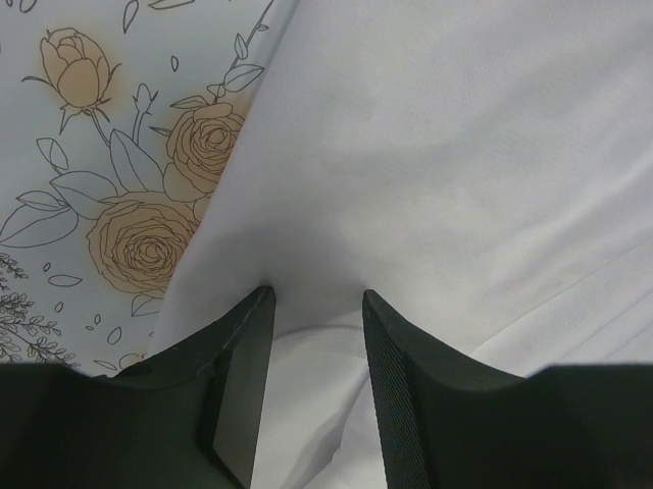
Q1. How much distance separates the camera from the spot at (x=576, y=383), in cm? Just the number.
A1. 3.3

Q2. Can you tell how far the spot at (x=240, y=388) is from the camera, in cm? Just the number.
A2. 9.1

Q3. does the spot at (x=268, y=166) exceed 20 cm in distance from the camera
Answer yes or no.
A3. No.

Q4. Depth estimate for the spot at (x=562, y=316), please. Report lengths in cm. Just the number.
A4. 18.1

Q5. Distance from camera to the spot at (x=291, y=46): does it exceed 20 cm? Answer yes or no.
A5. No.

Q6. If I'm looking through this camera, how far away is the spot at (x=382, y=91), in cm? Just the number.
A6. 12.0

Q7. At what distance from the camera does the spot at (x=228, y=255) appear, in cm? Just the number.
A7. 13.7

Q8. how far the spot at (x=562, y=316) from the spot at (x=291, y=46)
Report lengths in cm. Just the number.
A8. 16.4

